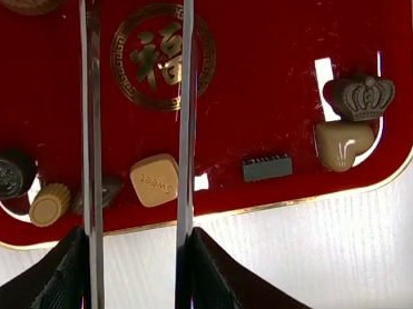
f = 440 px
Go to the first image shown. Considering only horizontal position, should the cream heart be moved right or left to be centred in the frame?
left
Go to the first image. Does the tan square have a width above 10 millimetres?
Yep
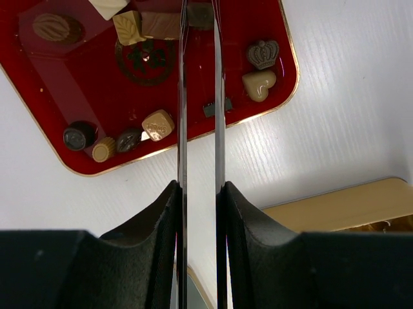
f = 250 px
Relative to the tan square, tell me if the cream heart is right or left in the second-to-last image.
right
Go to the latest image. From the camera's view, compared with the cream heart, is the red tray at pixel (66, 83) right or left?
left
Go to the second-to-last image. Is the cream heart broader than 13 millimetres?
Yep
